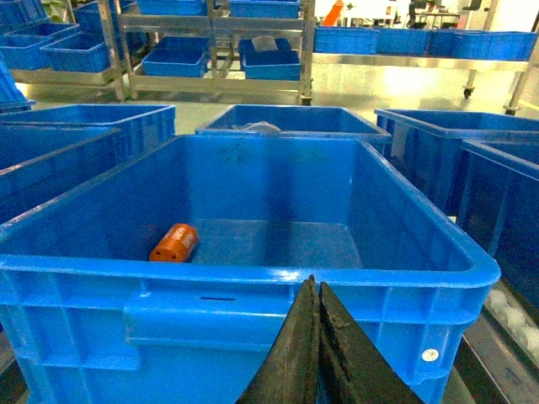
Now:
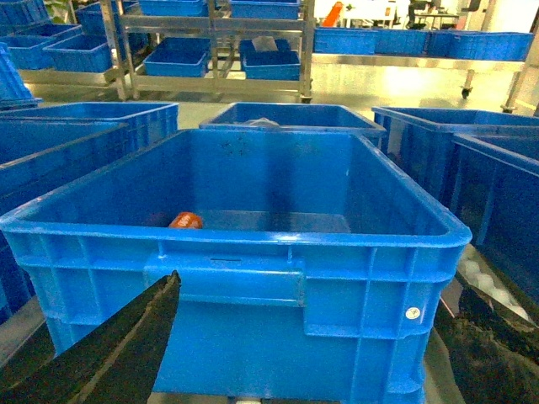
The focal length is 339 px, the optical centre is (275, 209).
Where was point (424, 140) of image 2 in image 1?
[431, 146]
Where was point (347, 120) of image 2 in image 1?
[350, 124]
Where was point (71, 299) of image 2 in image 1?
[43, 338]
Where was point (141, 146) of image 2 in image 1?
[135, 151]
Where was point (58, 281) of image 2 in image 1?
[27, 319]
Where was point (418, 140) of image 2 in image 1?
[424, 145]
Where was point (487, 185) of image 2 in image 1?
[498, 195]
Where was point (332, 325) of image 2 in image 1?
hidden
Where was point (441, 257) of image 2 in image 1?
[465, 295]
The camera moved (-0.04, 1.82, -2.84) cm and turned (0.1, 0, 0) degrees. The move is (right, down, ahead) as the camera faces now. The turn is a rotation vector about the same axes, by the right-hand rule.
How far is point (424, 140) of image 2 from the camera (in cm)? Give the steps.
Match in image 1: (431, 146)
Lens distortion: small
Corrected for the turn = (431, 146) rotated by (-0.1, 0, 0) degrees = (431, 147)
Disparity in x = 431 - 424 = 7 px, too small to triangulate
Estimated depth ~ 69.4 cm
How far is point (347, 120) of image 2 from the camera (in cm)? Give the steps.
Match in image 1: (350, 124)
Lens distortion: small
Corrected for the turn = (350, 124) rotated by (-0.1, 0, 0) degrees = (350, 125)
Disparity in y = 125 - 120 = 5 px, too small to triangulate
Estimated depth ~ 90.9 cm
